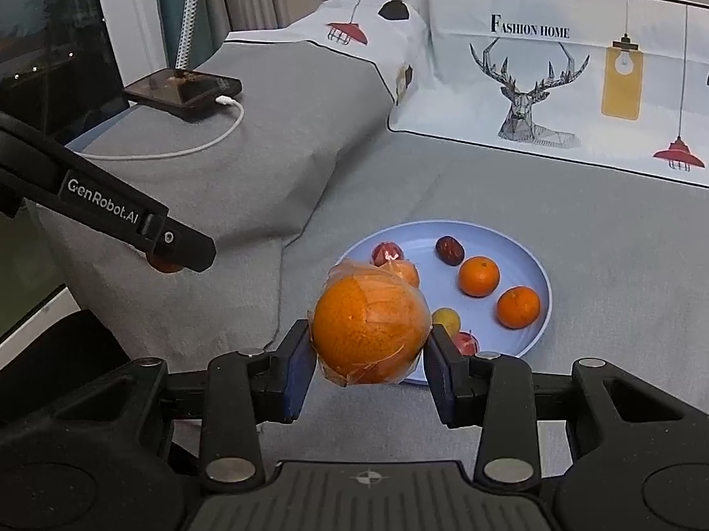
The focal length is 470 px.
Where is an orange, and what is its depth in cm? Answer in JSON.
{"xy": [477, 274], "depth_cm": 40.8}
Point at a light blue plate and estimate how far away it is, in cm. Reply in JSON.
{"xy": [418, 237], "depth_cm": 47.6}
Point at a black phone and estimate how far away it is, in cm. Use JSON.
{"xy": [180, 92], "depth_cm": 46.5}
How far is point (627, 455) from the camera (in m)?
0.056
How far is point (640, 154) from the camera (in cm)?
58.5
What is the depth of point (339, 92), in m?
0.561
